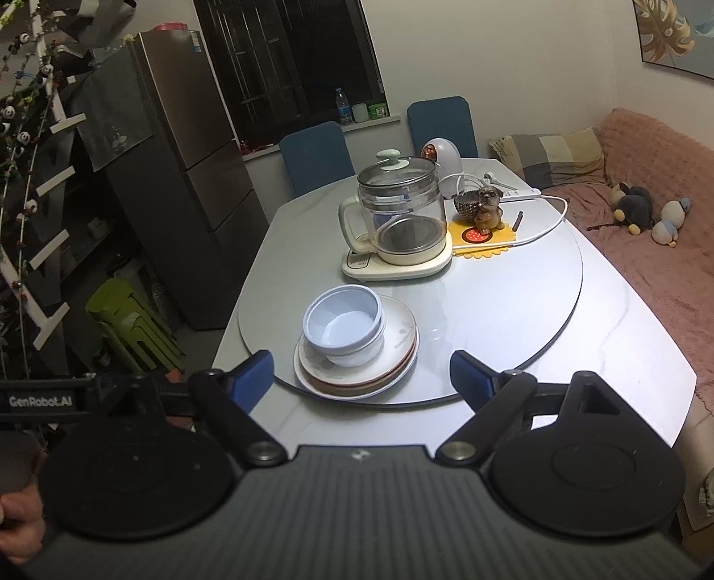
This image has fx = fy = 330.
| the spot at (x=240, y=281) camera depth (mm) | 1752 |
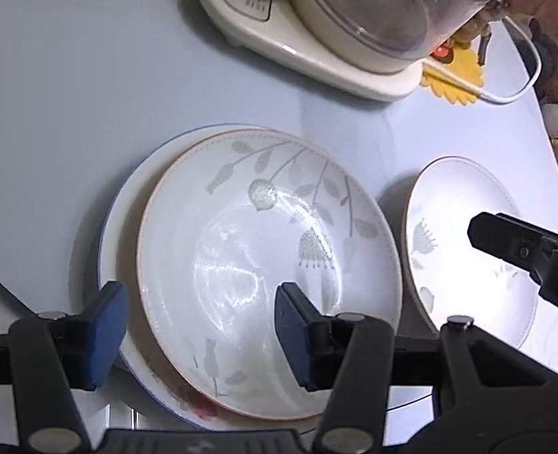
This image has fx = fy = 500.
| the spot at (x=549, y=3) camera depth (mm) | 1568 |
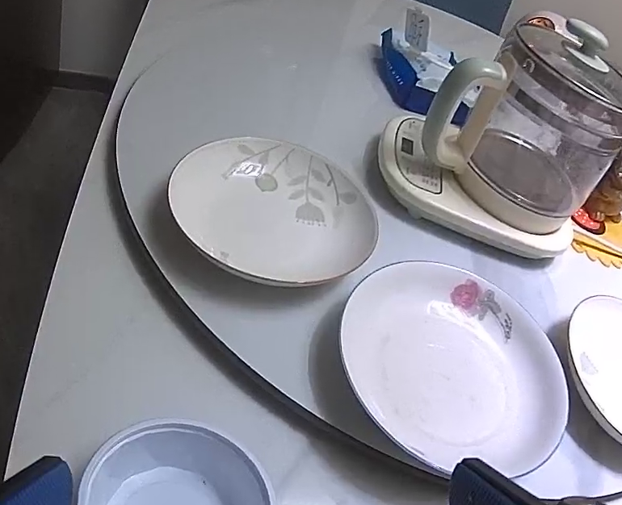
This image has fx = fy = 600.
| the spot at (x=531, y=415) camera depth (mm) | 452 |
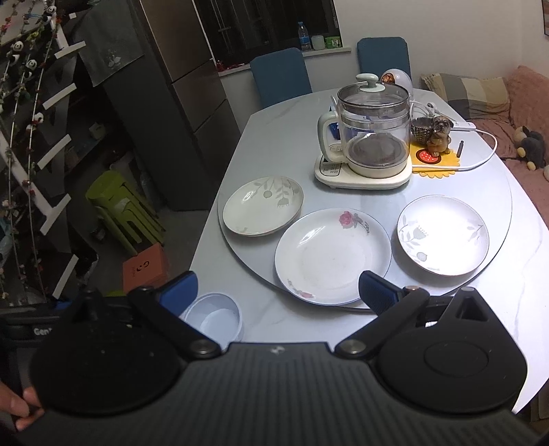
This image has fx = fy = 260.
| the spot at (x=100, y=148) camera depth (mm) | 1995 |
